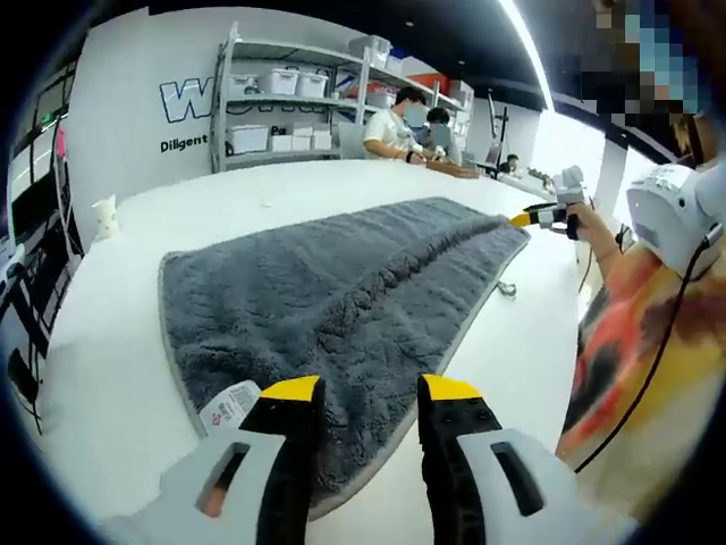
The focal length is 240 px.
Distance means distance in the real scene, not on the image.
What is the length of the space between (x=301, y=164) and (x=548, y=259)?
1.07 meters

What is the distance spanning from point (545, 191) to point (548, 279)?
10.334ft

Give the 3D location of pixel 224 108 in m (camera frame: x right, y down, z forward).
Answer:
(-1.155, -1.319, 1.343)

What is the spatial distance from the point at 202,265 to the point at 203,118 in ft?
8.36

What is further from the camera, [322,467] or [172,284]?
[172,284]

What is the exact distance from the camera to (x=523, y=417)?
0.14m

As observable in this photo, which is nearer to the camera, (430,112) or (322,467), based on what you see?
(322,467)

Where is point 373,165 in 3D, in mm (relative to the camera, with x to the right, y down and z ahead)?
(35, -564, 1185)

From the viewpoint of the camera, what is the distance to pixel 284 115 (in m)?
2.28

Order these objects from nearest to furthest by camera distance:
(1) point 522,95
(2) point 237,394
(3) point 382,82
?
(2) point 237,394, (3) point 382,82, (1) point 522,95

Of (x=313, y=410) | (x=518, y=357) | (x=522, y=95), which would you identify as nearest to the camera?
(x=313, y=410)

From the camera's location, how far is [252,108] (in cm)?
197.0

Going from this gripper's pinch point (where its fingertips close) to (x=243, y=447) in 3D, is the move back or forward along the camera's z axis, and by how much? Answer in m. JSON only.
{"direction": "back", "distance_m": 0.066}

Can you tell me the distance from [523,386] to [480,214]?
0.54 meters

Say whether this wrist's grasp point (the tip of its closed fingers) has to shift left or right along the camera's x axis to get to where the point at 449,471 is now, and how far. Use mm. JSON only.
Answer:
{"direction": "right", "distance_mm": 29}

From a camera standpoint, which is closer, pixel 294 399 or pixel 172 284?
pixel 294 399

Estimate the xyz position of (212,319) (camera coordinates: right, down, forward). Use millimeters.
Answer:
(-145, 45, 189)

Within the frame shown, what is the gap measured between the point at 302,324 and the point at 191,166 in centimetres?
265.1

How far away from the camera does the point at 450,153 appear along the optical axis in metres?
2.03

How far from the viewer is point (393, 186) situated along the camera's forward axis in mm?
750

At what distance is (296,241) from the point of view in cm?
33.6

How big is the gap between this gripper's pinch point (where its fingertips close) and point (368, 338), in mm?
79

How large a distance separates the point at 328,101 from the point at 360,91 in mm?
453

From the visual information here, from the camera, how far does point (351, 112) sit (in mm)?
2814

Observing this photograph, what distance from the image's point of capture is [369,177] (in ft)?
2.80

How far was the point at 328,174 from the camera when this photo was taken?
2.780 ft

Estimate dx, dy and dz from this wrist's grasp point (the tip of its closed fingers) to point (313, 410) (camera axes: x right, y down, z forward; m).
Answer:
(-0.019, 0.005, -0.041)
